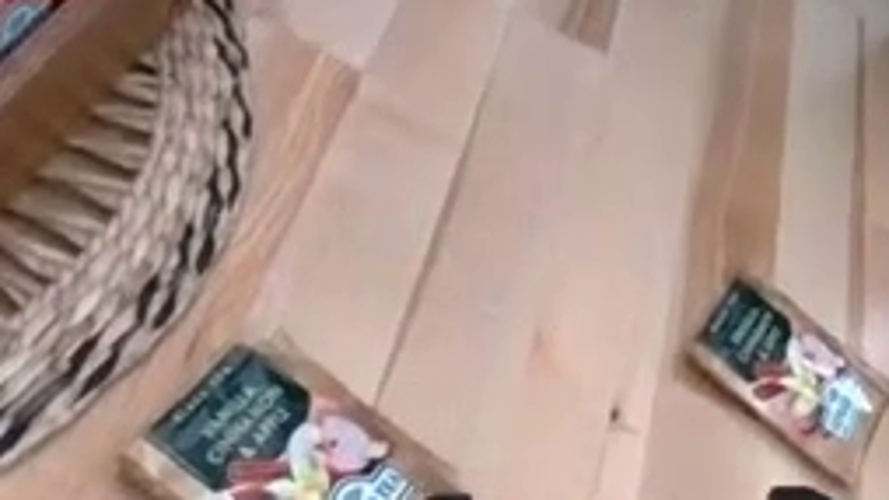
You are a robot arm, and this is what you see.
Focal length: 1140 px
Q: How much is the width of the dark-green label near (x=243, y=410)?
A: It's about 3.9 cm across.
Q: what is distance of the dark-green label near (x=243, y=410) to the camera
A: The camera is 31.3 cm from the dark-green label near (x=243, y=410).
